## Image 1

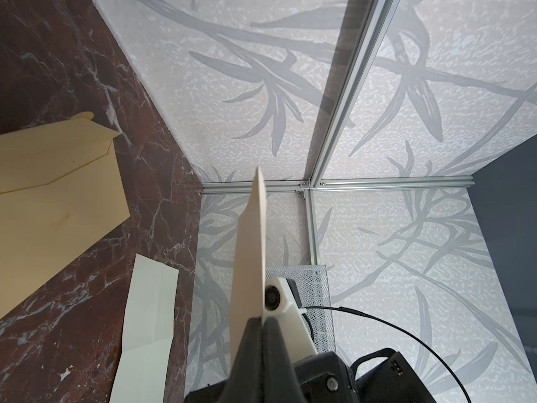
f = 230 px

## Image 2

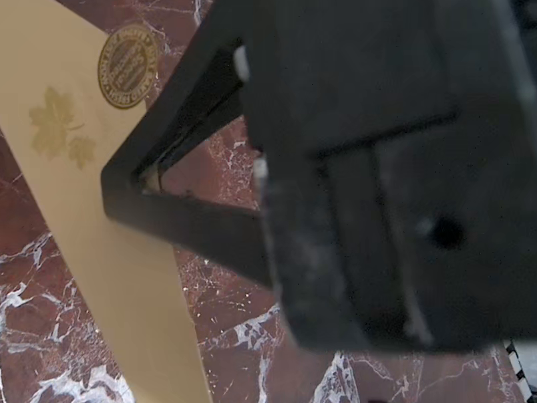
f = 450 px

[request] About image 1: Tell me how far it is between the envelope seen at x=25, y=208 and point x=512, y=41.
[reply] 71.3 centimetres
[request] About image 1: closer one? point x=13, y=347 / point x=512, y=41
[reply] Point x=13, y=347
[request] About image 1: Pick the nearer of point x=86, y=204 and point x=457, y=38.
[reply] Point x=86, y=204
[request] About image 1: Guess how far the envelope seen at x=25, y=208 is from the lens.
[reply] 19.9 centimetres
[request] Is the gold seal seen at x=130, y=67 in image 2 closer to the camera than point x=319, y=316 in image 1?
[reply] Yes
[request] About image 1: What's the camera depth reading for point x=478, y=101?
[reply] 51.8 centimetres
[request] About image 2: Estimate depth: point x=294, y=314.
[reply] 8.3 centimetres
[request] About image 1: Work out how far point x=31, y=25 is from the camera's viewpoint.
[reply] 20.6 centimetres
